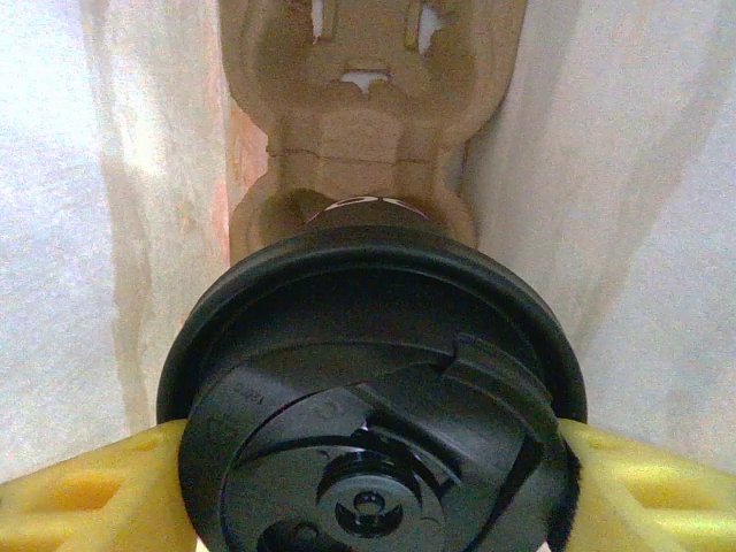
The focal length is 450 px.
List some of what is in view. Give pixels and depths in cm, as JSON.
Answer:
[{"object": "black-lidded takeout coffee", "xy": [374, 391], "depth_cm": 7.1}]

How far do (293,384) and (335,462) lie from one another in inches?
0.59

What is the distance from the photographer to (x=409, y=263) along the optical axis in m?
0.09

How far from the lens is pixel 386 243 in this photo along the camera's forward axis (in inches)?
3.33

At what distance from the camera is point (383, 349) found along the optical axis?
7.0 centimetres

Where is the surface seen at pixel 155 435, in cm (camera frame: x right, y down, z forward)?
(-3.8, 2.9, 8.3)

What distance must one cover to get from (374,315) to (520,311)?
30mm

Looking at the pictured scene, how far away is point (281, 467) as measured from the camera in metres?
0.07

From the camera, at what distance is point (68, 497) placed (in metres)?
0.07

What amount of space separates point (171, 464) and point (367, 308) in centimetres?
4.4

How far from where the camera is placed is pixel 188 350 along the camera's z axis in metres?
0.09

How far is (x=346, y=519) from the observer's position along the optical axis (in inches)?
3.08

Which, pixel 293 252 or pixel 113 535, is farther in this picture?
pixel 293 252

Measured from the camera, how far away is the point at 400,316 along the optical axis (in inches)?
3.01

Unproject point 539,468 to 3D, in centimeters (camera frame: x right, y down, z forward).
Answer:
(3.0, 3.2, 7.5)

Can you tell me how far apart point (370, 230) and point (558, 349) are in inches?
1.75
